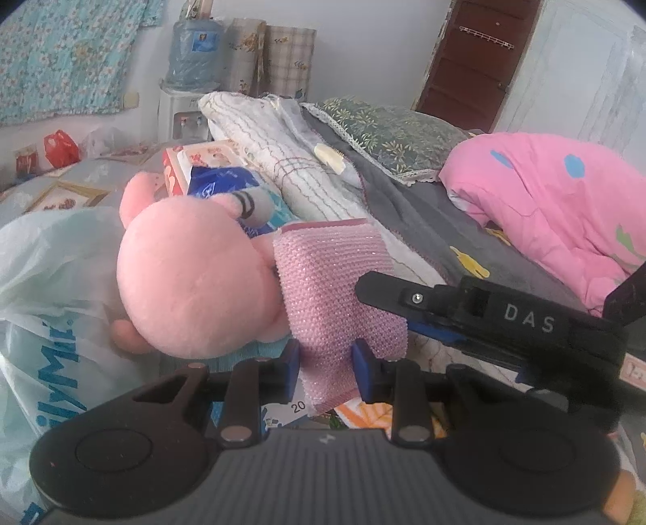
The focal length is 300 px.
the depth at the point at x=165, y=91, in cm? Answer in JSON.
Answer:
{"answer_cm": 116.5}
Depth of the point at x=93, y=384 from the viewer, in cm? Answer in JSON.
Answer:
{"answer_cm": 10.0}
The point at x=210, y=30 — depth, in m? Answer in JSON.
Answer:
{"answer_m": 0.999}
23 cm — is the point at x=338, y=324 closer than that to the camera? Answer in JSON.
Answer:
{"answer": true}
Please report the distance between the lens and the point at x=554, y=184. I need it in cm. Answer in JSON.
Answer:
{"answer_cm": 40.8}
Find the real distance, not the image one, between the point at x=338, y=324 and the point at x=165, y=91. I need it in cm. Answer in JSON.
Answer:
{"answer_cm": 163.3}
